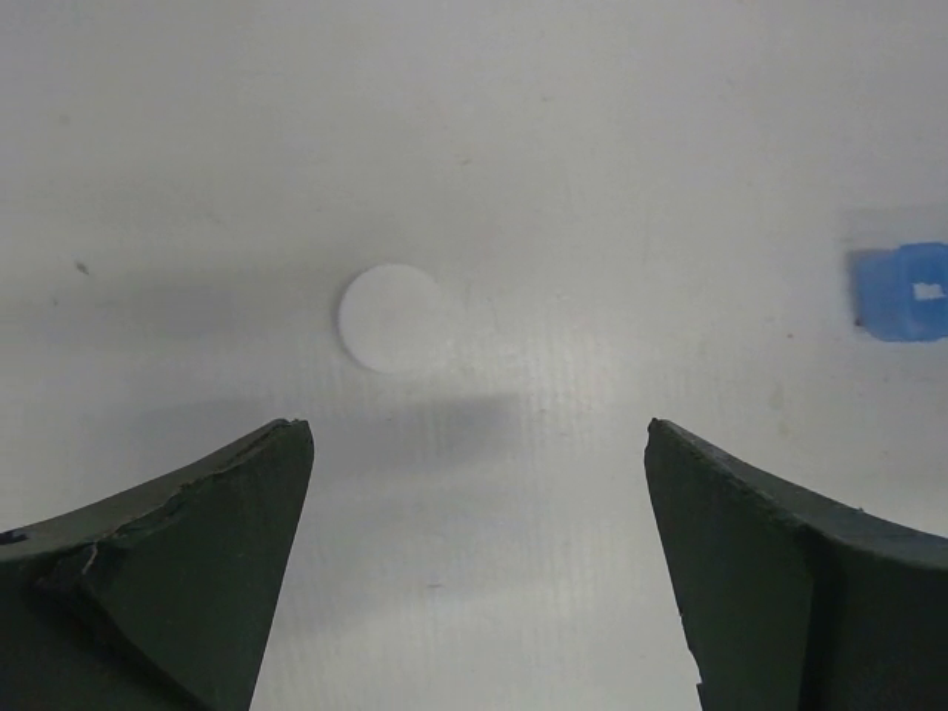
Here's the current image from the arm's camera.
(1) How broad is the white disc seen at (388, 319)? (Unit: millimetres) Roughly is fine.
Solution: 38 mm
